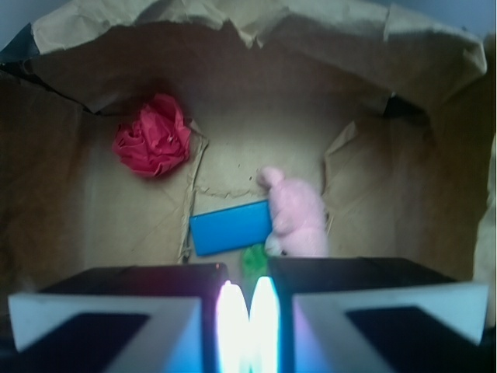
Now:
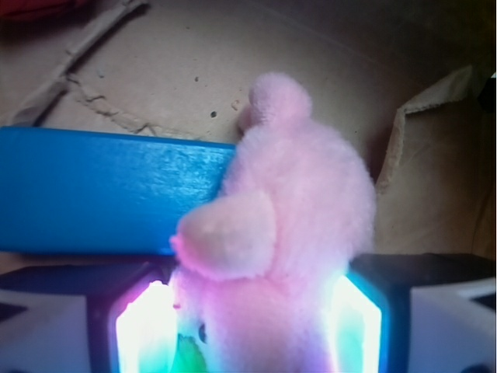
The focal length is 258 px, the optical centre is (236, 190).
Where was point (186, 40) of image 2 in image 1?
[229, 150]
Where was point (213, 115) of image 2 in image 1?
[250, 178]
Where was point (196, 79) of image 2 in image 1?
[238, 166]
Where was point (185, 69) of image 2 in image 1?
[234, 164]
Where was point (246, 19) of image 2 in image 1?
[251, 126]
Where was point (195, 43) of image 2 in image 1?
[233, 150]
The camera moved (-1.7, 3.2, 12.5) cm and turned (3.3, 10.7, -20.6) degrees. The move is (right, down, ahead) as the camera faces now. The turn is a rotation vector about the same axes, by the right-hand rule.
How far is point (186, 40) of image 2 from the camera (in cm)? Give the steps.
Match in image 1: (229, 150)
Lens distortion: small
With the camera's turn undone = (229, 150) rotated by (-3.3, -10.7, 20.6) degrees = (193, 156)
Parallax in y = 156 - 40 = 116 px
Pixels from centre = 156 - 190 = -34 px
Depth = (focal length * move down - pixels from centre * move ahead) / parallax = (258 * 3.2 - (-34) * 12.5) / 116 = (825.6 - (-425)) / 116 = 1250.6 / 116 = 10.8 cm
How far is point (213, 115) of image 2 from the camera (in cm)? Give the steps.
Match in image 1: (250, 178)
Lens distortion: small
With the camera's turn undone = (250, 178) rotated by (-3.3, -10.7, 20.6) degrees = (203, 190)
Parallax in y = 190 - 115 = 75 px
Pixels from centre = 190 - 190 = 0 px
Depth = (focal length * move down - pixels from centre * move ahead) / parallax = (258 * 3.2 - 0 * 12.5) / 75 = (825.6 - 0) / 75 = 825.6 / 75 = 11.0 cm
